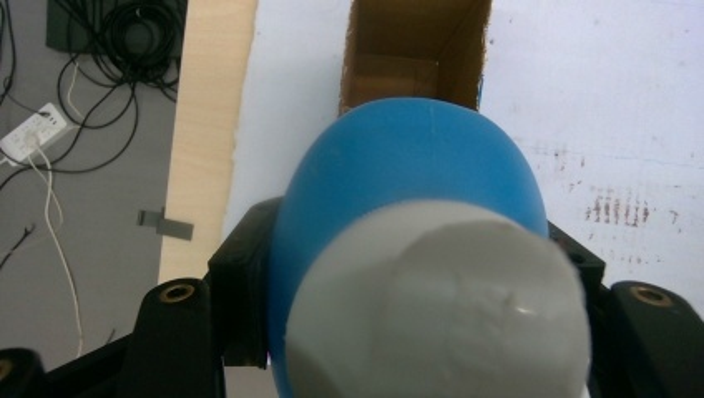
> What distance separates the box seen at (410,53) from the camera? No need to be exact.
It's 40 cm away.
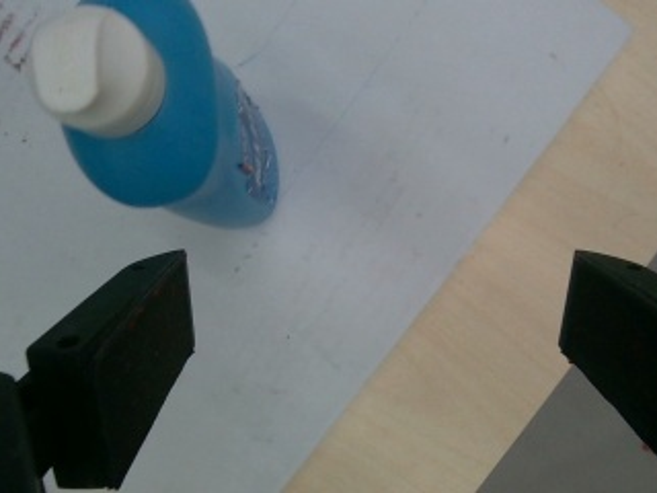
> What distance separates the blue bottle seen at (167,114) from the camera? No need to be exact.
It's 13 cm away.
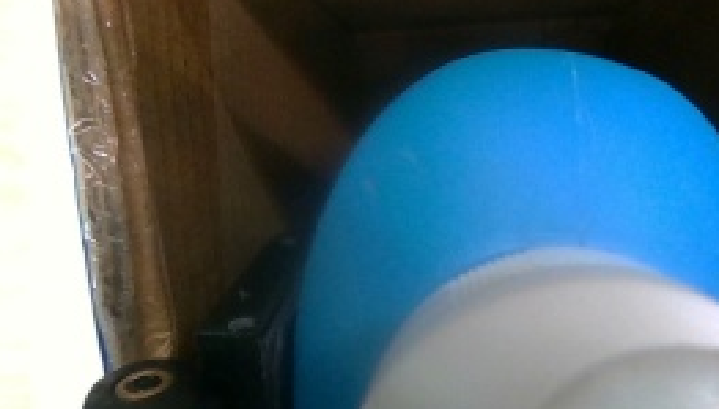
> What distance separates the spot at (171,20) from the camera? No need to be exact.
It's 7 cm away.
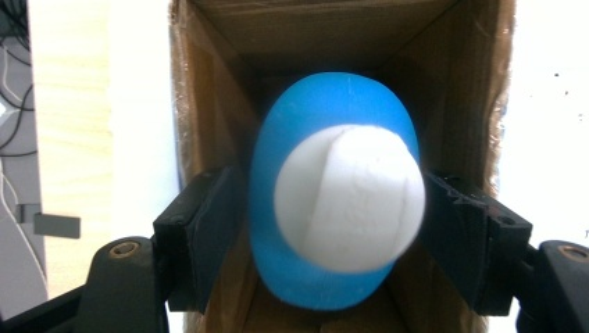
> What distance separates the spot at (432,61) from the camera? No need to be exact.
It's 12 cm away.
